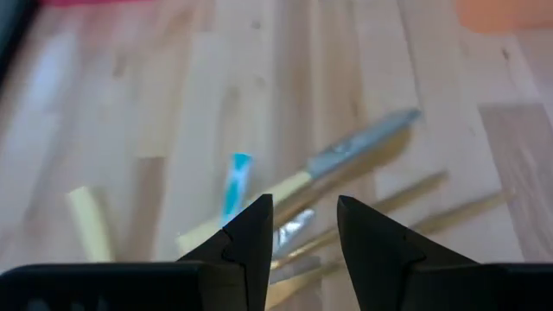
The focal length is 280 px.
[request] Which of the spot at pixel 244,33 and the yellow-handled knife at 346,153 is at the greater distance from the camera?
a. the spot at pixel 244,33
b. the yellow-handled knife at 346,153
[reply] a
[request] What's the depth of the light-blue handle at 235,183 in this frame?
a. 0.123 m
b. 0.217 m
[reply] b
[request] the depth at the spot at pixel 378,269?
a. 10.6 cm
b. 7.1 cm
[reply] b
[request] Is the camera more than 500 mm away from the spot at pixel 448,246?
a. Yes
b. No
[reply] b
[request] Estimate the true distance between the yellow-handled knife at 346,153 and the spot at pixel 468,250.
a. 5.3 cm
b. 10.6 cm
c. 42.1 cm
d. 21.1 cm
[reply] b
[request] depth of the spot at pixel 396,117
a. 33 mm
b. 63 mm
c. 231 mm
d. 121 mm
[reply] c
